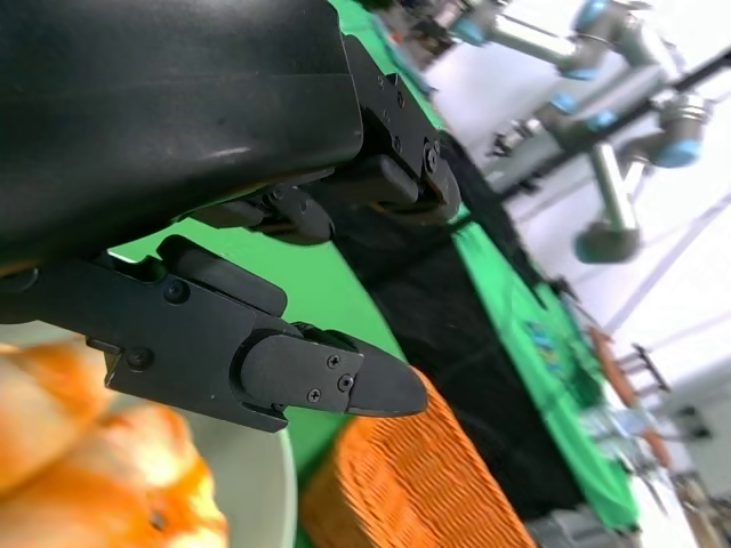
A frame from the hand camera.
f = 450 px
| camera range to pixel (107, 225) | 0.067 m. |
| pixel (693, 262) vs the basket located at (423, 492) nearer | The basket located at (423, 492). |
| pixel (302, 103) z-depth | 0.085 m. |
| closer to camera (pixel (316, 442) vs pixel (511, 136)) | Pixel (316, 442). |
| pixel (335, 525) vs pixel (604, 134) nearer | Pixel (335, 525). |
